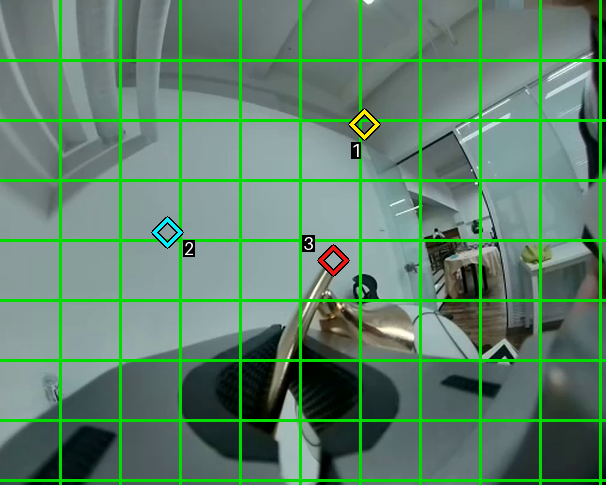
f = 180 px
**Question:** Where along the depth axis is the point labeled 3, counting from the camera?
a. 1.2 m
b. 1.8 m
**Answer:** a

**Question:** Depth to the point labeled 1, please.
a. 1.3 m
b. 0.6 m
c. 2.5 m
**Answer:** c

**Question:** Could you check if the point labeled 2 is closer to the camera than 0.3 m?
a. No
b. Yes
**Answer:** a

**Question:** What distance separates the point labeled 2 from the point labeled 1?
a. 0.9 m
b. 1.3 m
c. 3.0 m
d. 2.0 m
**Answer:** c

